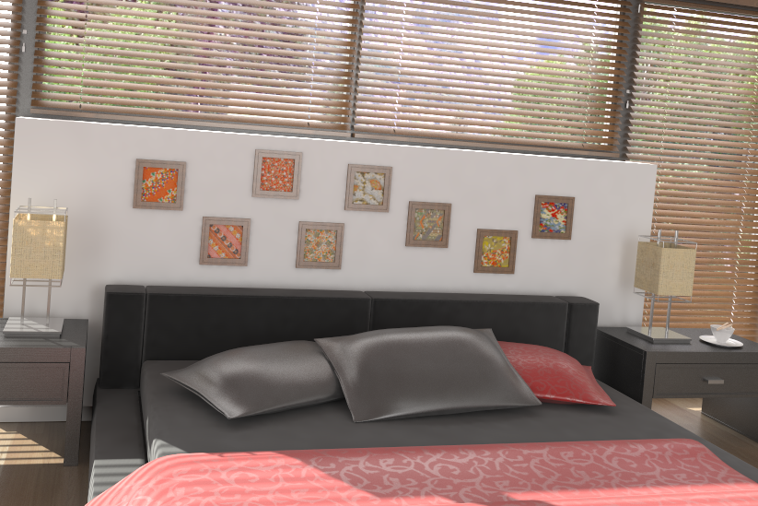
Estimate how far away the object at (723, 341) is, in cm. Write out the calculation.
Edges: (698, 338), (742, 344)
True size ~ 20.0 cm
Apparent size = sqrt((742 - 698)**2 + (344 - 338)**2) = 44 px
Focal length ~ 820 px
Distance from the camera = focal length * true size / apparent size = 820 * 20.0 / 44 = 372.7 cm
